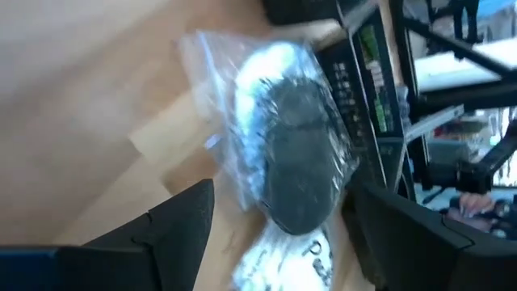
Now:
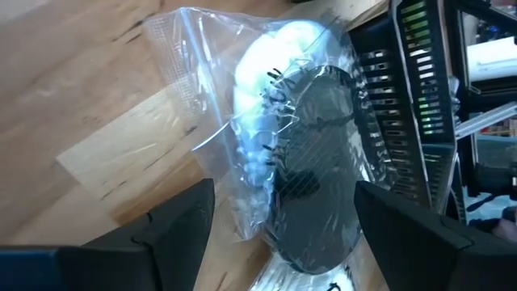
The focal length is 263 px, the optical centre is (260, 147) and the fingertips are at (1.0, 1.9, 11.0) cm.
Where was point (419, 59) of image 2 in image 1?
[373, 71]
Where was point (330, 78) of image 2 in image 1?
[308, 84]
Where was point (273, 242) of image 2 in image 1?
[267, 211]
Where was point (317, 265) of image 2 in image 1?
[301, 228]
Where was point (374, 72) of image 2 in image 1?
[339, 81]
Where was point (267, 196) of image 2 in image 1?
[261, 178]
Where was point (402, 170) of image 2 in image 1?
[362, 159]
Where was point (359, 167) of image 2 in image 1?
[331, 156]
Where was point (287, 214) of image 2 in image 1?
[277, 190]
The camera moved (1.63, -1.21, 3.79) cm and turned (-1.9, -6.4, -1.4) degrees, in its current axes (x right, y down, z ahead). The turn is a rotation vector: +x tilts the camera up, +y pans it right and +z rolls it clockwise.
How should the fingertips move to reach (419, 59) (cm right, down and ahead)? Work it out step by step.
In image 1: (373, 71)
Lens distortion: small
Without the rotation = (373, 71) rotated by (1.9, 6.4, 1.4) degrees = (413, 60)
Shift in x = 413 - 419 = -6 px, too small to triangulate
Depth by eye ≈ 21.9 cm
Right of the camera ≈ 13.5 cm
Down from the camera ≈ -7.5 cm
Offset = (right, down, depth) - fingertips = (13.5, -7.5, 21.9) - (1.0, 1.9, 11.0) = (12.5, -9.4, 10.9) cm
If I closed now, would that point be between the fingertips? no
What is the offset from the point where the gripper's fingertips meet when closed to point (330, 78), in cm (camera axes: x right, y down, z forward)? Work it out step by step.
In image 1: (308, 84)
Lens distortion: small
Without the rotation = (308, 84) rotated by (1.9, 6.4, 1.4) degrees = (341, 74)
Shift in x = 341 - 330 = 11 px
Pixels from centre = 341 - 260 = 81 px
Depth = (focal length * move right - pixels from centre * move ahead) / shift = (263 * 1.63 - 81 * 3.79) / 11 = (428.69 - 306.99) / 11 = 121.7 / 11 = 11.1 cm
Right of the camera = (x - centre x) * depth / focal length = (330 - 260) * 11.1 / 263 = 3.0 cm
Down from the camera = (y - centre y) * depth / focal length = (78 - 147) * 11.1 / 263 = -2.9 cm
Offset = (right, down, depth) - fingertips = (3.0, -2.9, 11.1) - (1.0, 1.9, 11.0) = (2.0, -4.8, 0.1) cm
If I closed now, would that point be between the fingertips? no
